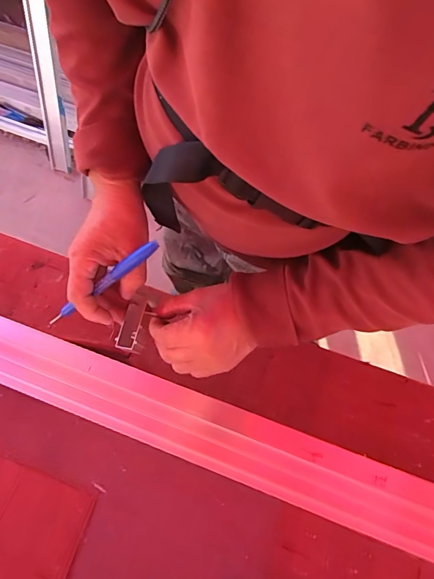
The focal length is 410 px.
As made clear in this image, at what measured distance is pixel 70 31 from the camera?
344 mm

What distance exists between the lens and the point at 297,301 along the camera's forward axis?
38.1 cm

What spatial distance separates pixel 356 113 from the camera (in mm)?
184

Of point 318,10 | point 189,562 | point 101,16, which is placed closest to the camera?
point 318,10

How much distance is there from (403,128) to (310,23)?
6.3 cm

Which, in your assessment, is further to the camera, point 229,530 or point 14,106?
point 14,106

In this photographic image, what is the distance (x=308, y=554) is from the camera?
0.455m

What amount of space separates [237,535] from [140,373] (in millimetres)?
205

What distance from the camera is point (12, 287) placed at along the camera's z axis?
0.568 meters

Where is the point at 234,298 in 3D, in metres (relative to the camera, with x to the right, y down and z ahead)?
(0.017, 0.008, 0.406)

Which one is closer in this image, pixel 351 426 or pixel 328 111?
pixel 328 111

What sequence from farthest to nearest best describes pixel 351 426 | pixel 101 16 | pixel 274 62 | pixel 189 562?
pixel 351 426 → pixel 189 562 → pixel 101 16 → pixel 274 62

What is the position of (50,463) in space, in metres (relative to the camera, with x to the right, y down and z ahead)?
(-0.188, 0.193, 0.484)

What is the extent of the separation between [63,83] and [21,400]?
1.157 m

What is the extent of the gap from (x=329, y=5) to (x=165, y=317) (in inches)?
13.02

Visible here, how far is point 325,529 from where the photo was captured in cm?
46.0

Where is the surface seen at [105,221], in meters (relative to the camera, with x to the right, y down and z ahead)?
(-0.107, -0.067, 0.389)

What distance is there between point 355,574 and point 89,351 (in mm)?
379

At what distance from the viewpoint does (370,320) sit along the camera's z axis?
14.06 inches

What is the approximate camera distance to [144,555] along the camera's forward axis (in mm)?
456

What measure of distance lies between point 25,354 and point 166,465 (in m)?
0.222

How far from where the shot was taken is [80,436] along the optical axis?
0.494 metres

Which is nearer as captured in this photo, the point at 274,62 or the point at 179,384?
the point at 274,62
